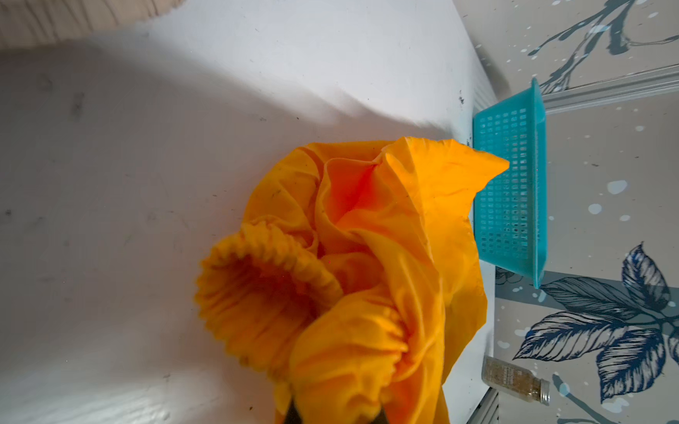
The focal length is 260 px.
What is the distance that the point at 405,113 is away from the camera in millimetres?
314

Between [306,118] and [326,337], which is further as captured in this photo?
[306,118]

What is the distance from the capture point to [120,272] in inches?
4.47

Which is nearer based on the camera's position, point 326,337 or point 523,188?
point 326,337

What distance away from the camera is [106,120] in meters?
0.11

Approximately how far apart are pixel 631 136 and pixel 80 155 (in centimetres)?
94.9

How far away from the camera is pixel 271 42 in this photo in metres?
0.17

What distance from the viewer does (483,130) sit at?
520 millimetres

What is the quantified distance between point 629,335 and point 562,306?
110 millimetres

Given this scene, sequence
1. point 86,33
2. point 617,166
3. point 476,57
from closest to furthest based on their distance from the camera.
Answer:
point 86,33 < point 476,57 < point 617,166

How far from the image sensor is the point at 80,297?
0.10m

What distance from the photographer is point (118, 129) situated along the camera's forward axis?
110mm

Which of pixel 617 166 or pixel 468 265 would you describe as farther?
pixel 617 166

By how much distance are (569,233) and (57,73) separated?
0.90 meters

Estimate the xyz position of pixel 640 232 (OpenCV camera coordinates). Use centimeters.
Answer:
(65.8, 4.0, 59.5)

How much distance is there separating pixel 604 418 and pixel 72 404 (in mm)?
904

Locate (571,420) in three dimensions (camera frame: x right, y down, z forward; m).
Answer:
(0.527, 0.443, 0.632)

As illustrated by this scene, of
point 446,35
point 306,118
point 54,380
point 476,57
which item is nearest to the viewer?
point 54,380

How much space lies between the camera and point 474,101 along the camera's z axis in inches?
21.85

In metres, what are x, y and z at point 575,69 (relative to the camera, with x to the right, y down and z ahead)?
(0.549, -0.313, 0.614)

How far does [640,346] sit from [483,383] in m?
0.32

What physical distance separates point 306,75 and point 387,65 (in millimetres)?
132

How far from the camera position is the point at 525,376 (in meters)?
0.57
